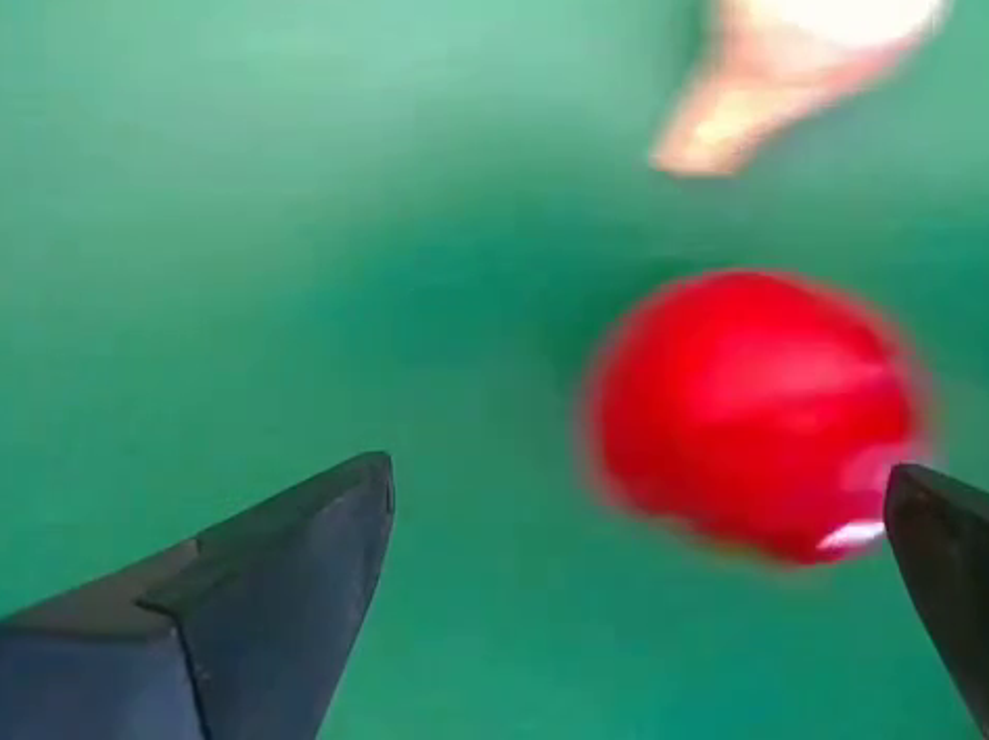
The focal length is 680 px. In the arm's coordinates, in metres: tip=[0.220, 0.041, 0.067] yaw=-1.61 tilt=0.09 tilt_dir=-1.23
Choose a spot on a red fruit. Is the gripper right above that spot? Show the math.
Red fruit: at (755, 425)
Spot straight below the gripper: (622, 409)
Gap right in the picture ≈ 0.023 m
Gap up in the picture ≈ 0.002 m
Picture right, in the arm's axes = (cos(yaw), sin(yaw)) = (cos(-1.61), sin(-1.61)) = (-0.039, -0.999)
Picture up, in the arm's axes = (-sin(yaw), cos(yaw)) = (0.999, -0.039)
Move = gap right × picture right + gap up × picture up = 0.023 × (-0.039, -0.999) + 0.002 × (0.999, -0.039) = (0.001, -0.023) m
New position = tip + move = (0.220, 0.041) + (0.001, -0.023) = (0.221, 0.018) m
Distance to move = √(0.001² + (-0.023)²) = 0.023 m
Lined up (within 0.02 m)? 0.023 ≥ 0.02, so no
